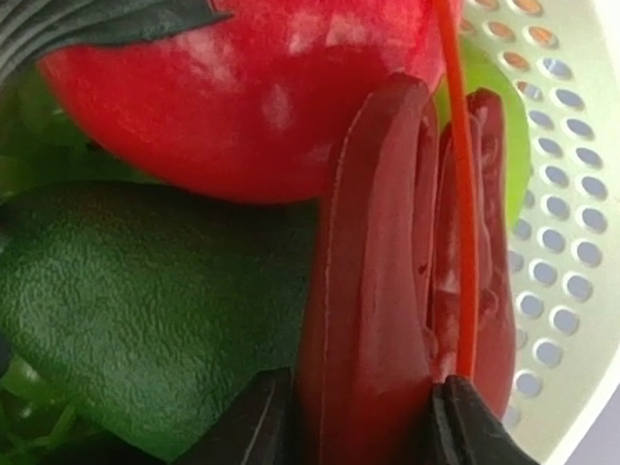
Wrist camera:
From where this photo was taken, how far away is point (x=345, y=381)?
=> 11.9 centimeters
I want to know how far point (x=357, y=302) is from the camera.
=> 11.7 centimeters
How far is point (x=0, y=403) from point (x=166, y=325)?
=> 7.4 centimeters
Pick the nearer of point (x=166, y=325) and point (x=0, y=403).
=> point (x=166, y=325)
Could you check which is nearer to the camera, point (x=602, y=130) or point (x=187, y=212)?
=> point (x=187, y=212)
Depth reading at point (x=58, y=357)?
=> 15.7 centimeters
